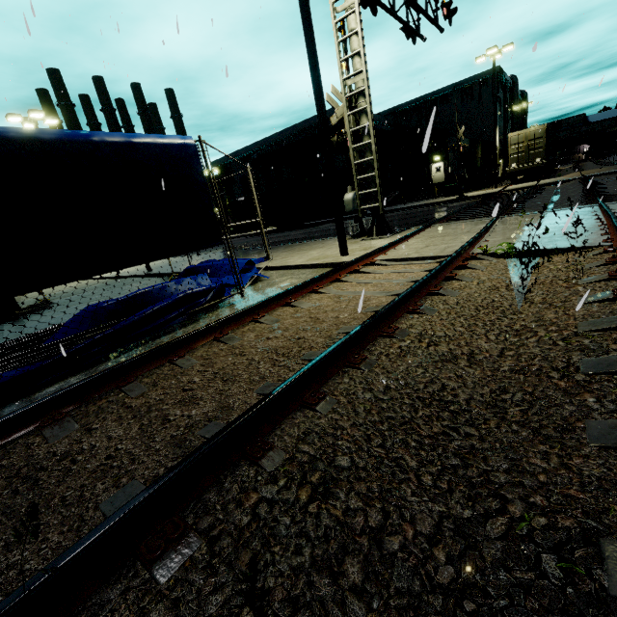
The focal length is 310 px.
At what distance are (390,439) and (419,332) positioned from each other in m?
1.53

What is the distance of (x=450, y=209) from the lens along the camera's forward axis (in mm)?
18938

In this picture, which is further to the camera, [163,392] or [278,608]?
[163,392]

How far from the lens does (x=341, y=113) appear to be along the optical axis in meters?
9.75

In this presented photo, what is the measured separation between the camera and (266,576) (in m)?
1.30

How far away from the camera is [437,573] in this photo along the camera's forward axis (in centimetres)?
127

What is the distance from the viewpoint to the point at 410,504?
153 cm

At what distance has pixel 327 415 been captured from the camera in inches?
84.7

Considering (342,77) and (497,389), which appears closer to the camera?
(497,389)

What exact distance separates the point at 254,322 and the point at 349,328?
1.58 metres

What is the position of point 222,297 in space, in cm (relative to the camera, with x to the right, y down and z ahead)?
(-186, -24, 666)

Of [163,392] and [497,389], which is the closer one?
[497,389]

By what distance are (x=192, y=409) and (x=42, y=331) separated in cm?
616

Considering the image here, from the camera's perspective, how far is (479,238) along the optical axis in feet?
23.0

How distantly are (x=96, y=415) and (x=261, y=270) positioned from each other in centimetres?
647

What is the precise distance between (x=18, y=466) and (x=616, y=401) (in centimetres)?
407

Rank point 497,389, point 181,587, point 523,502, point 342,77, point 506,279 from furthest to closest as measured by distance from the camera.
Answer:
point 342,77
point 506,279
point 497,389
point 523,502
point 181,587

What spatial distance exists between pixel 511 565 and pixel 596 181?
884 inches

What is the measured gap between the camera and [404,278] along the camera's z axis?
553cm

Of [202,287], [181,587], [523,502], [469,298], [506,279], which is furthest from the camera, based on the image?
[202,287]

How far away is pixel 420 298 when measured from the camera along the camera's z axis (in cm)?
404

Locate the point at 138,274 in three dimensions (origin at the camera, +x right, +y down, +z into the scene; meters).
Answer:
(-8.76, -1.76, 15.88)

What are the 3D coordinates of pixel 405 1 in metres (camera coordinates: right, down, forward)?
(3.94, -12.49, 12.55)
